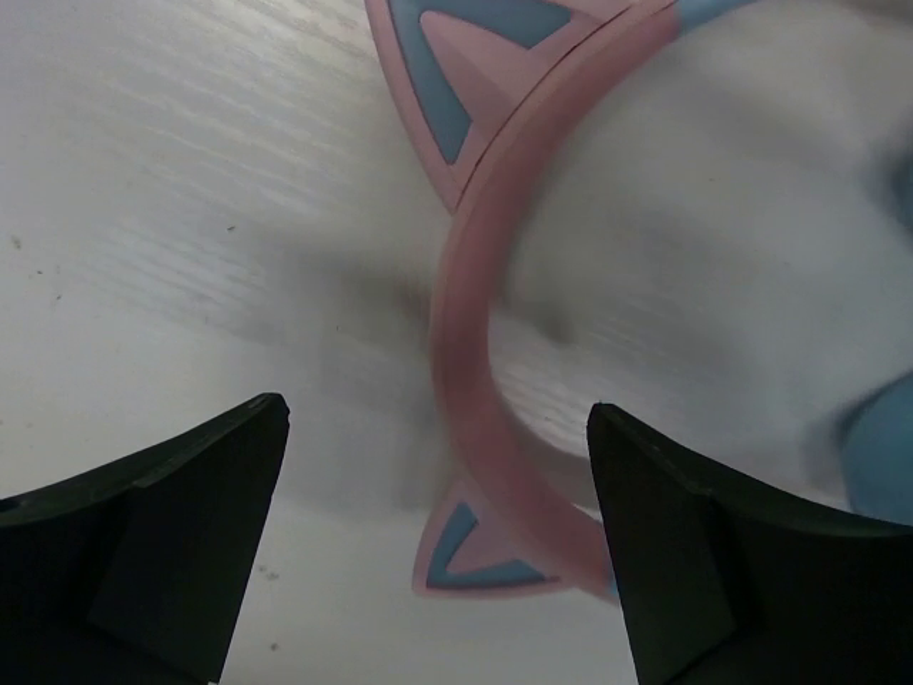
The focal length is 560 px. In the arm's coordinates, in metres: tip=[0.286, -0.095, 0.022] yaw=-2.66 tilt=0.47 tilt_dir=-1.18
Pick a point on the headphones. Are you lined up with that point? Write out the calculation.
Headphones: at (492, 79)
Where the gripper would land: (433, 388)
Gap right in the picture ≈ 0.015 m
Gap up in the picture ≈ 0.080 m
Picture right, in the arm's axes = (cos(yaw), sin(yaw)) = (cos(-2.66), sin(-2.66)) = (-0.886, -0.463)
Picture up, in the arm's axes = (-sin(yaw), cos(yaw)) = (0.463, -0.886)
Move = gap right × picture right + gap up × picture up = 0.015 × (-0.886, -0.463) + 0.080 × (0.463, -0.886) = (0.024, -0.078) m
Goal = tip + move = (0.286, -0.095) + (0.024, -0.078) = (0.310, -0.173) m
Length of the move = √(0.024² + (-0.078)²) = 0.082 m
Lined up (within 0.02 m)? 0.082 ≥ 0.02, so no
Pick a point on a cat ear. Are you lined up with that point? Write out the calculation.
Cat ear: at (467, 557)
Where the gripper would land: (433, 388)
Gap right in the picture ≈ 0.009 m
Gap up in the picture ≈ -0.049 m
Picture right, in the arm's axes = (cos(yaw), sin(yaw)) = (cos(-2.66), sin(-2.66)) = (-0.886, -0.463)
Picture up, in the arm's axes = (-sin(yaw), cos(yaw)) = (0.463, -0.886)
Move = gap right × picture right + gap up × picture up = 0.009 × (-0.886, -0.463) + (-0.049) × (0.463, -0.886) = (-0.031, 0.039) m
Goal = tip + move = (0.286, -0.095) + (-0.031, 0.039) = (0.255, -0.056) m
Length of the move = √((-0.031)² + 0.039²) = 0.050 m
Lined up (within 0.02 m)? 0.050 ≥ 0.02, so no
